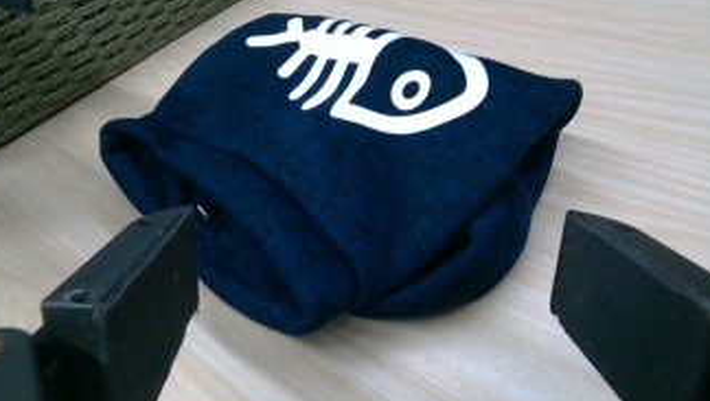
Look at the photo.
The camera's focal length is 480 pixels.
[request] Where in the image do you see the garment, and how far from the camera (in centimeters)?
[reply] <358, 154>, 21.0 cm
